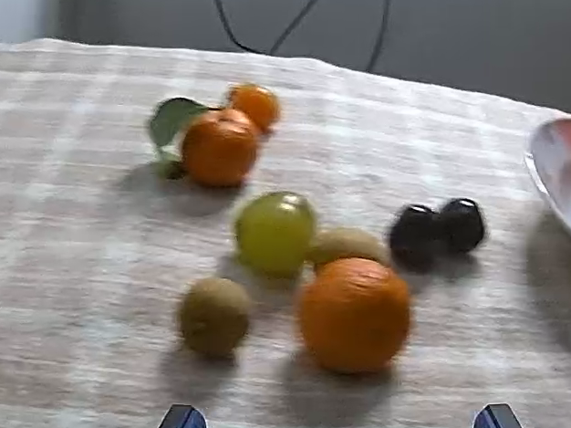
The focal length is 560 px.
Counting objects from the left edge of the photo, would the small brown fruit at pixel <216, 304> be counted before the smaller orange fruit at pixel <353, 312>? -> yes
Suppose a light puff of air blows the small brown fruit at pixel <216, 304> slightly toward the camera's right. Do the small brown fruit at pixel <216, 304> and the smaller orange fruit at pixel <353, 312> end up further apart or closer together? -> closer together
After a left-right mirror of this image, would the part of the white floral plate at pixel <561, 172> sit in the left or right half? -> left
